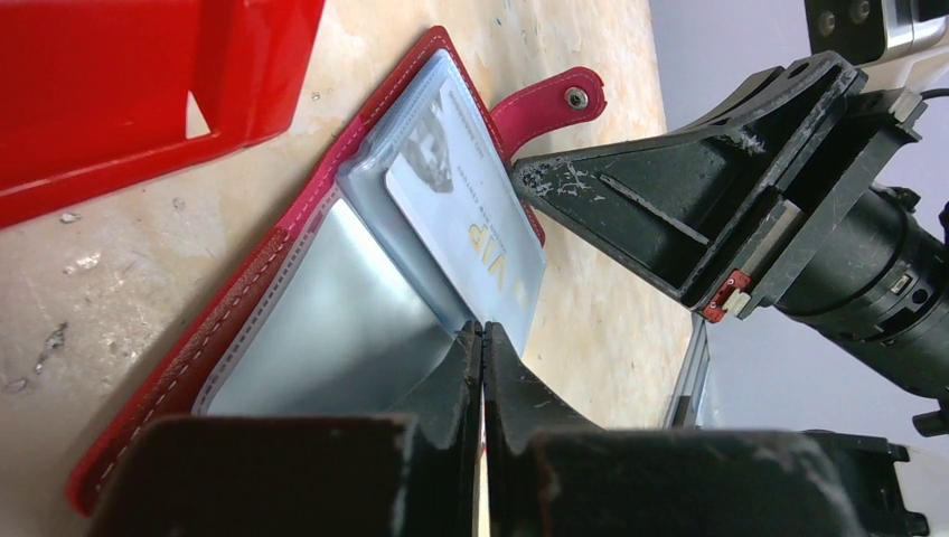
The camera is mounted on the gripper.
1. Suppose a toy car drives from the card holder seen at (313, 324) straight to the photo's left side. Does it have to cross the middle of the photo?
no
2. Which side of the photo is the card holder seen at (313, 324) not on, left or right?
right
